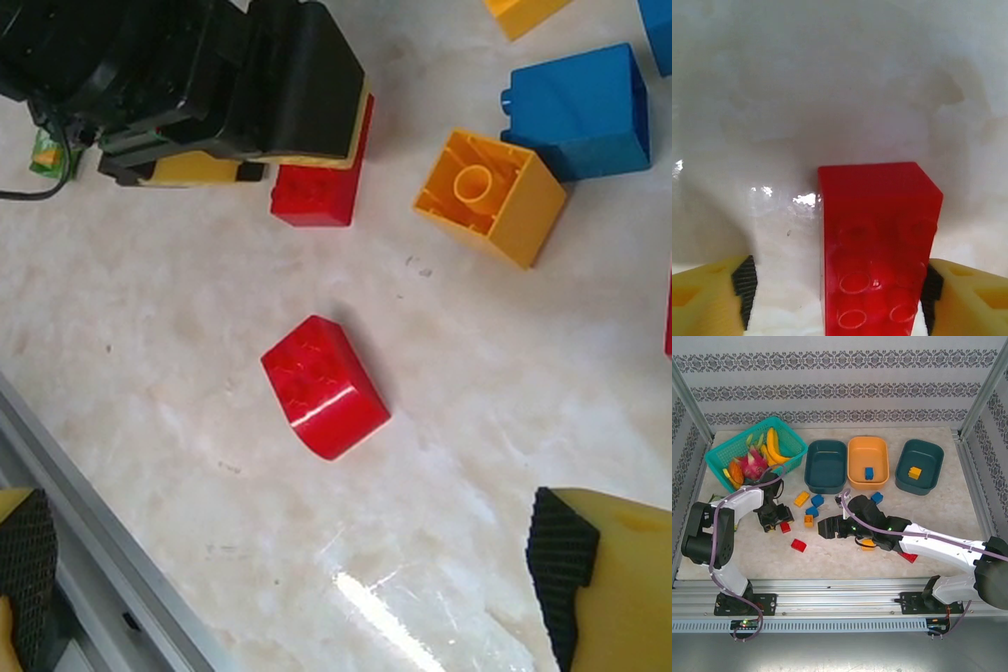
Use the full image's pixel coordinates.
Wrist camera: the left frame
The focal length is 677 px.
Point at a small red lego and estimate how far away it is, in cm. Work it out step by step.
Position in the image: (324, 384)
Endpoints: (291, 333), (355, 444)
Span in the image = sqrt((355 - 291)^2 + (444 - 333)^2) = 128 px
True span ≈ 5.0 cm
Distance from the camera = focal length * true span / span in the image = 677 * 5.0 / 128 = 26.4 cm
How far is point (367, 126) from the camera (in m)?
0.30
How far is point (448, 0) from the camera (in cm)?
30.1
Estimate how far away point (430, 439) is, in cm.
24.8
